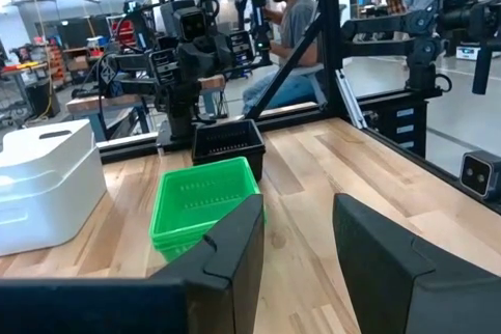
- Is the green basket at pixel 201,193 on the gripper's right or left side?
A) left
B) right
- A
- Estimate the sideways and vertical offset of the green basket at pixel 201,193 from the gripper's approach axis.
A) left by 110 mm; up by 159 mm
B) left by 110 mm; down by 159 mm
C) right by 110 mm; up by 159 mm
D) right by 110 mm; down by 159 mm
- B
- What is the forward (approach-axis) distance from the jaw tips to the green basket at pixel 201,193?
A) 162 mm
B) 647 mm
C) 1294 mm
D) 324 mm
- D
